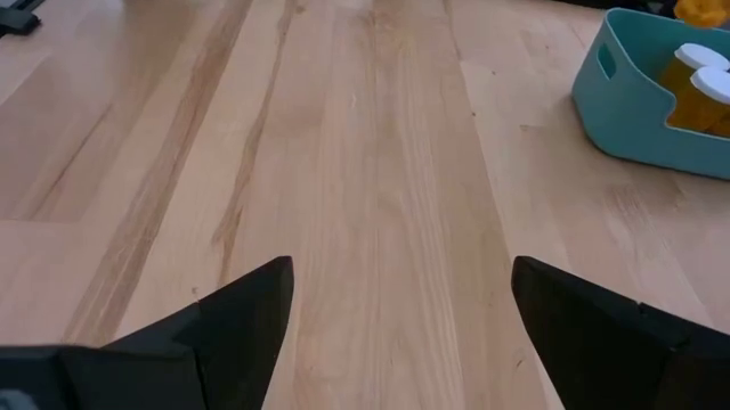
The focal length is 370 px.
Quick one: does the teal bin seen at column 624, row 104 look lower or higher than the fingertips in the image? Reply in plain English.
The teal bin seen at column 624, row 104 is higher in the image.
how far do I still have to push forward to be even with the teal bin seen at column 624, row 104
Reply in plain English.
I'd say 22 cm.
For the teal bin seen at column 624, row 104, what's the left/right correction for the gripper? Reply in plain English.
20 cm to the right, more or less.
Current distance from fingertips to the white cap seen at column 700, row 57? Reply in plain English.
About 41 cm from the white cap seen at column 700, row 57.
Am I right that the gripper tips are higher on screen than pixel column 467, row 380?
Yes.
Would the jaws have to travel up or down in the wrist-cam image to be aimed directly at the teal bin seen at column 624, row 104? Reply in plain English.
Needs to go up.
